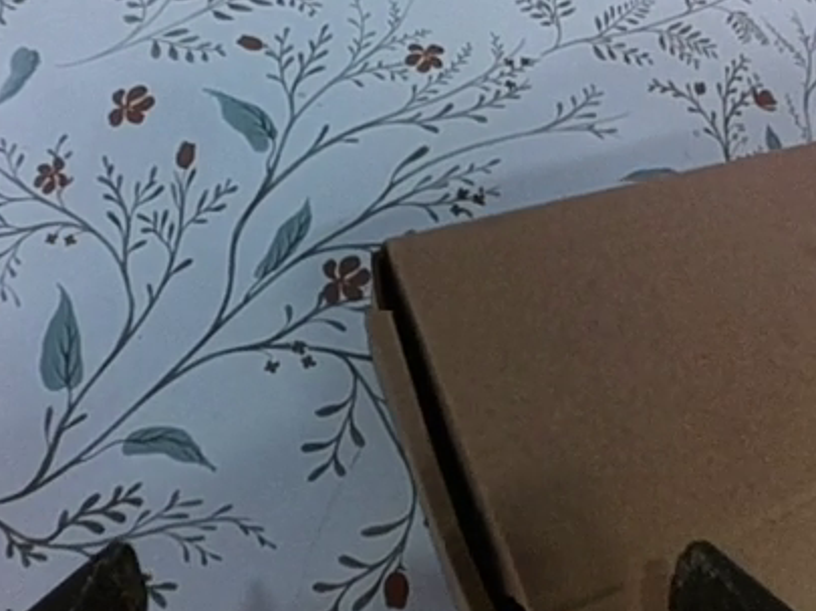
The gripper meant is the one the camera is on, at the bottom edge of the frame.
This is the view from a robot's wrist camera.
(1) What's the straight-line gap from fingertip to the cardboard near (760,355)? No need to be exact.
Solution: 10 centimetres
